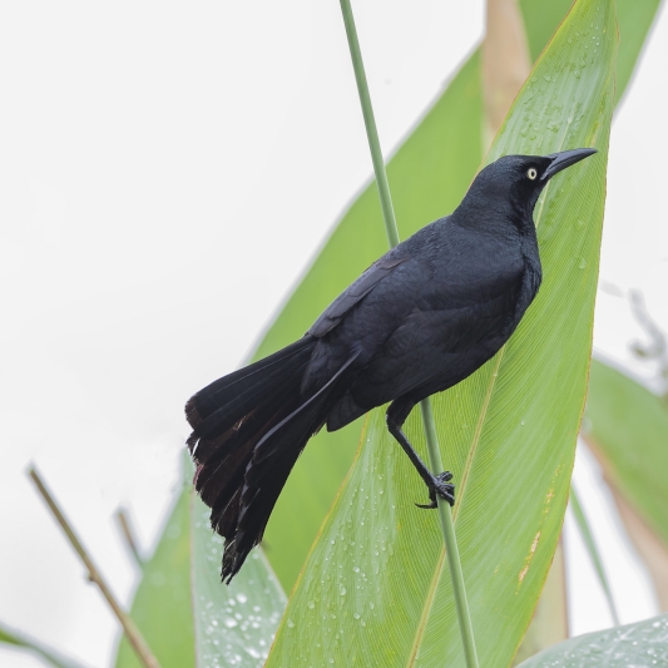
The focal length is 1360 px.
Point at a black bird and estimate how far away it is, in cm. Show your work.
Pixel: (377, 351)
Edge pixels: (208, 501), (595, 152)
Size in pixels = √((595 − 208)² + (501 − 152)²) = 521 px
Actual size ≈ 30.9 cm
Distance from the camera = focal length × actual size ÷ size in pixels = 1360 × 30.9 ÷ 521 = 80.7 cm
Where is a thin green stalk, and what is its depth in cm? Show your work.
Pixel: (451, 542)
Edge pixels: (424, 399), (474, 667)
Size in pixels = √((474 − 424)² + (667 − 399)²) = 273 px
Actual size ≈ 16.1 cm
Distance from the camera = focal length × actual size ÷ size in pixels = 1360 × 16.1 ÷ 273 = 80.2 cm
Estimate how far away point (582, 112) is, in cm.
91.0
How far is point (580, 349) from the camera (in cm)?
90.6
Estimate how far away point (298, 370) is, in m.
0.810
